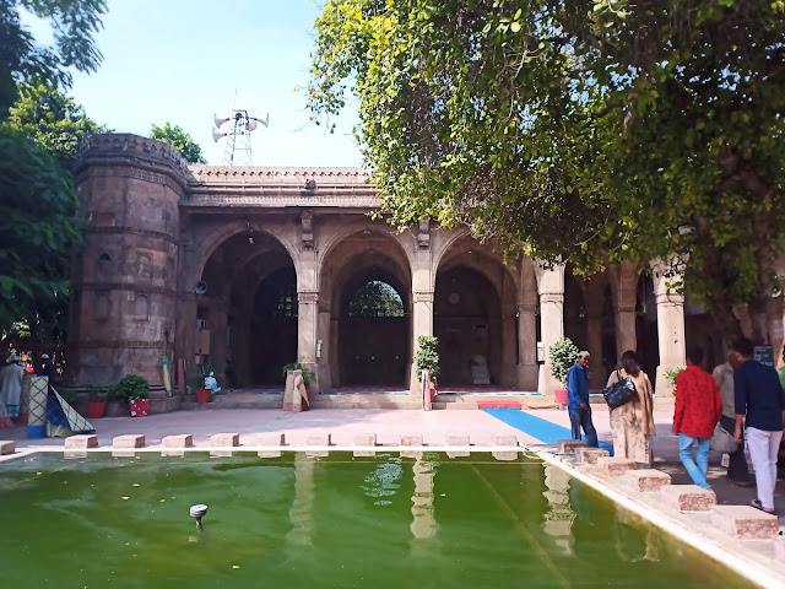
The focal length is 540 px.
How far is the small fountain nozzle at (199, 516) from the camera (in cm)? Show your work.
Edges: (198, 504), (198, 528)
Physical span ≈ 20.5 cm
Span in pixels = 528 - 504 = 24 px
Distance from the camera = focal length · physical span / span in pixels = 540 · 20.5 / 24 = 461.2 cm
